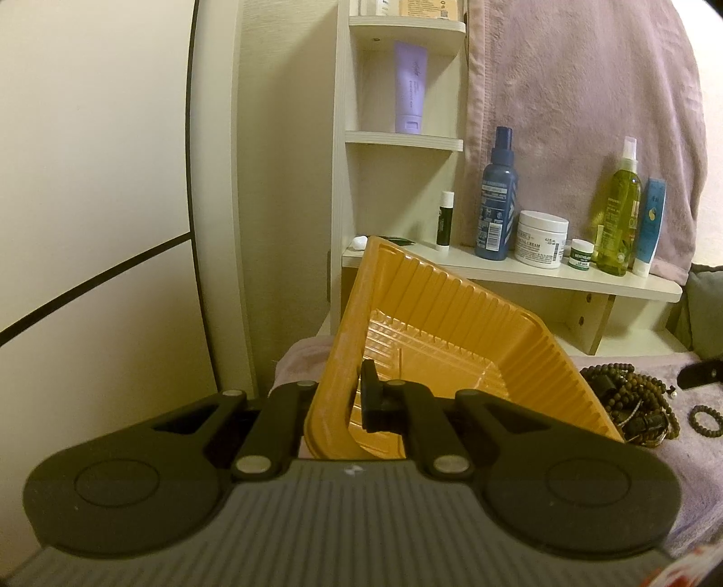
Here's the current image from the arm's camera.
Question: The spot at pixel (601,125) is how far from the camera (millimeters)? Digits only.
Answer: 306

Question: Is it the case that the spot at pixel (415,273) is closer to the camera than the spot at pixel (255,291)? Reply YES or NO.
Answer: YES

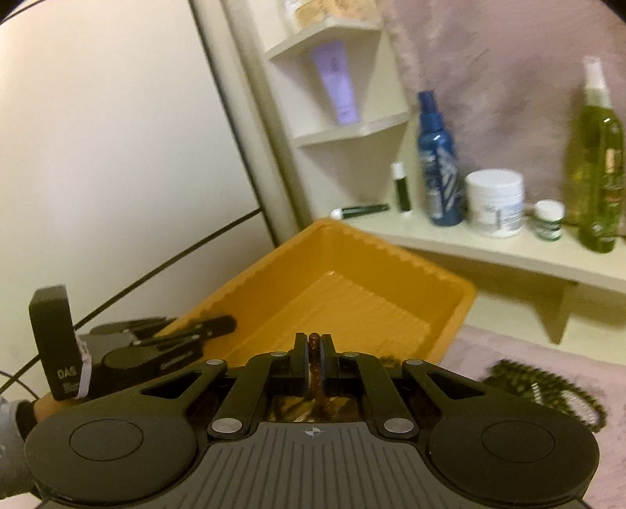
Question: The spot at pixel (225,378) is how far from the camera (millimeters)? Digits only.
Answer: 81

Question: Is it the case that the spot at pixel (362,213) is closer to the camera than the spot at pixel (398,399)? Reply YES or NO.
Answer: NO

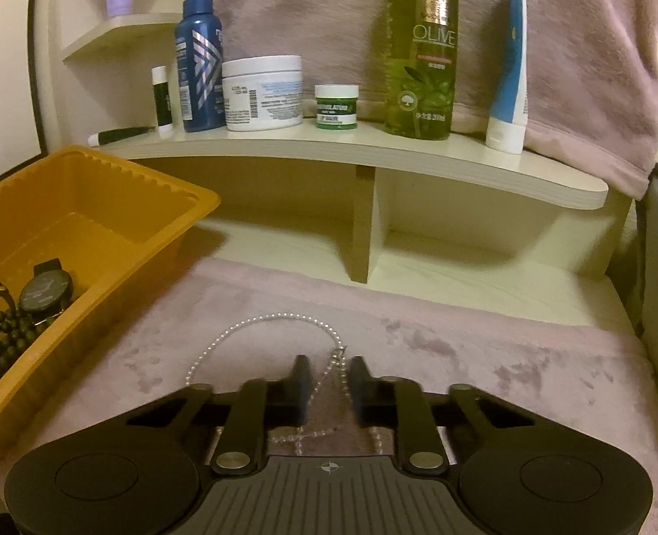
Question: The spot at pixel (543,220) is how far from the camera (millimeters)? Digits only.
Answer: 241

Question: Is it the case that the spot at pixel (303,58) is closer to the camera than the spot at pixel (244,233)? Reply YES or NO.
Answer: YES

